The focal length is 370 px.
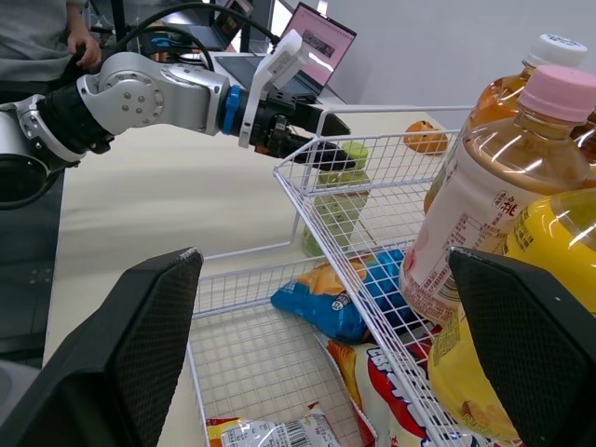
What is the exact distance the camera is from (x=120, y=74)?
30.8 cm

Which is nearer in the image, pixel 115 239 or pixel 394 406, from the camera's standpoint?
pixel 394 406

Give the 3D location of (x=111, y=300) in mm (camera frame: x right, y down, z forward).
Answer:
(-35, 14, 67)

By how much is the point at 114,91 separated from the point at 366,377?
0.315 metres

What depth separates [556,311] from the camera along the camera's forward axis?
6.6 centimetres

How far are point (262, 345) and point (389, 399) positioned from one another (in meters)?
0.131

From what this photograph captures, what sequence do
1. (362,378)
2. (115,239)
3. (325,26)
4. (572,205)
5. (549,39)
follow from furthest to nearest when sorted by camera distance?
1. (325,26)
2. (115,239)
3. (362,378)
4. (549,39)
5. (572,205)

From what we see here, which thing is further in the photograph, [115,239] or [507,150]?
[115,239]

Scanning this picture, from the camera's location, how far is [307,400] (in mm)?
312

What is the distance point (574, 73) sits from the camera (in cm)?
16.5

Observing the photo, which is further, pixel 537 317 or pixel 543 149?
pixel 543 149

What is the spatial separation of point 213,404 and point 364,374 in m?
0.126

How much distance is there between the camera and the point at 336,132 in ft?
1.181

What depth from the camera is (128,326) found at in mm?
61

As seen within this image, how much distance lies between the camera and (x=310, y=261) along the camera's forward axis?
1.305ft

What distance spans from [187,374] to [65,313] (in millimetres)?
132

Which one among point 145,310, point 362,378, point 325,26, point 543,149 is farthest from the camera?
point 325,26

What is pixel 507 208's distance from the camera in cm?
17.5

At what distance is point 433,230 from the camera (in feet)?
0.708

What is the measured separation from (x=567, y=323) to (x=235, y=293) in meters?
0.342

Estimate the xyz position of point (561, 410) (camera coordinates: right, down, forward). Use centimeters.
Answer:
(4.5, 3.2, 6.2)

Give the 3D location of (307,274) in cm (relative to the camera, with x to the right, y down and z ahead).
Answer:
(0.7, 4.8, 35.5)

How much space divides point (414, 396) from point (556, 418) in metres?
0.114
